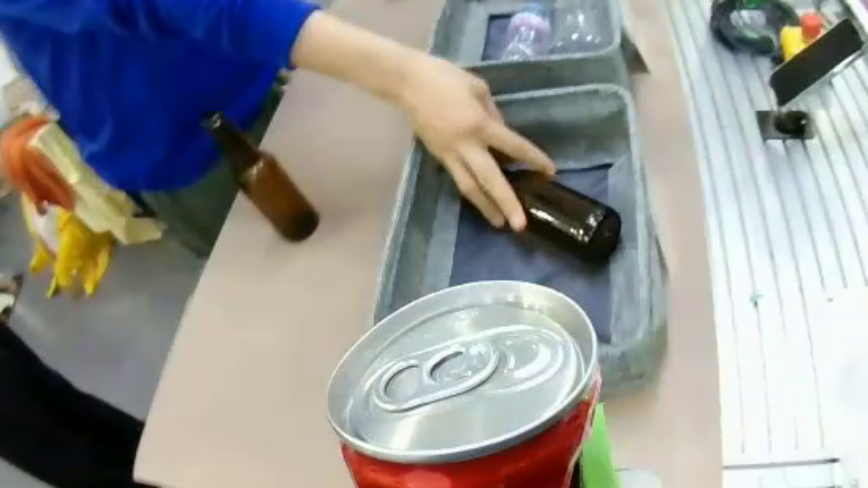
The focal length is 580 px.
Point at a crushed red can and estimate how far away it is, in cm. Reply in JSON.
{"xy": [464, 398], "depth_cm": 10.3}
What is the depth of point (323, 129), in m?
0.794
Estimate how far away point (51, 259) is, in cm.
249.7
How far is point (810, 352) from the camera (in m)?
0.524
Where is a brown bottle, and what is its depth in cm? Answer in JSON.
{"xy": [263, 181], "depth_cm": 59.7}
